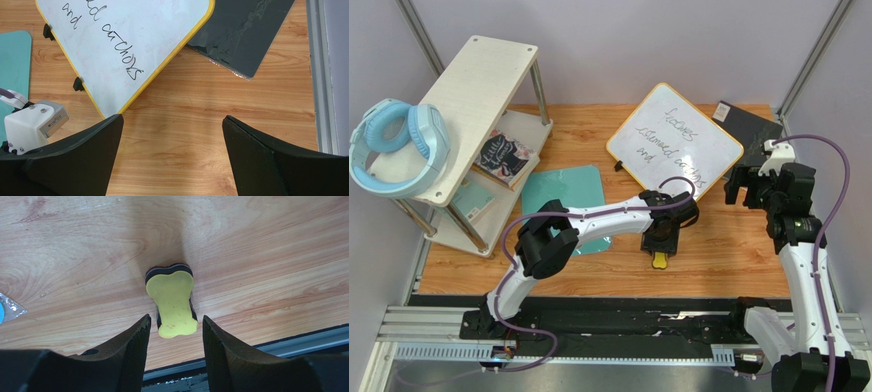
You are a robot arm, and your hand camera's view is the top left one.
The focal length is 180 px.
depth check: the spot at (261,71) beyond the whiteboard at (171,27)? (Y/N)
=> Y
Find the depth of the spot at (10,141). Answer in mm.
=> 224 millimetres
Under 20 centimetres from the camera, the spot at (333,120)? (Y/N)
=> N
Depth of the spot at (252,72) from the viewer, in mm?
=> 350 millimetres
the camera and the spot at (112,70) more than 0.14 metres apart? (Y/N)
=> Y
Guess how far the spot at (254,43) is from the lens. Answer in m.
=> 0.362 metres
